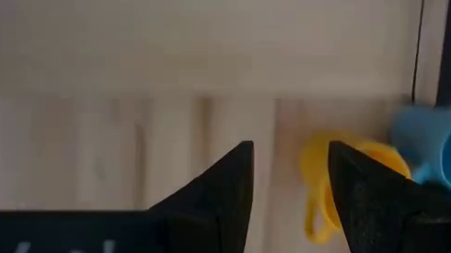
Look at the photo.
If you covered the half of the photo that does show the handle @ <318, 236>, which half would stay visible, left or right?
left
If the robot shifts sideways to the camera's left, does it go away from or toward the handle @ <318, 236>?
away from
